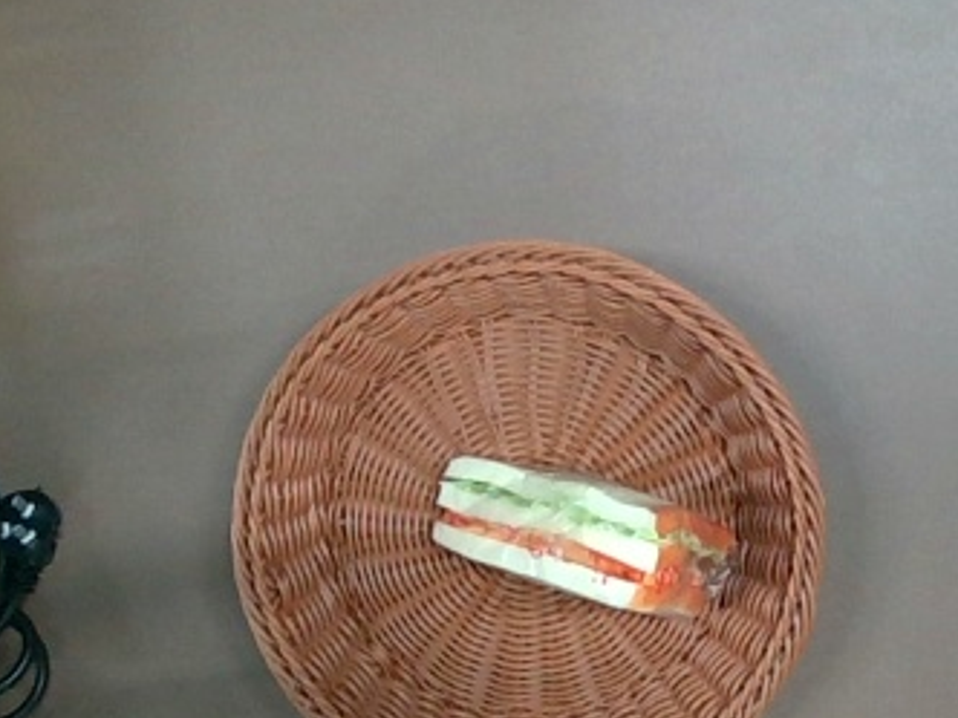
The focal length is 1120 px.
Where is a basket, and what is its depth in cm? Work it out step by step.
Position in the image: (489, 690)
Opposite edges: (235, 530), (820, 530)
Size in pixels = 820 - 235 = 585 px
Physical size: about 29.1 cm
Distance = focal length * physical size / size in pixels = 1120 * 29.1 / 585 = 55.7 cm
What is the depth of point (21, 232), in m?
0.605
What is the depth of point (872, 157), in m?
0.573
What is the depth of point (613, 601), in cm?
48.1
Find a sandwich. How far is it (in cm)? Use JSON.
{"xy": [590, 537], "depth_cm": 49.6}
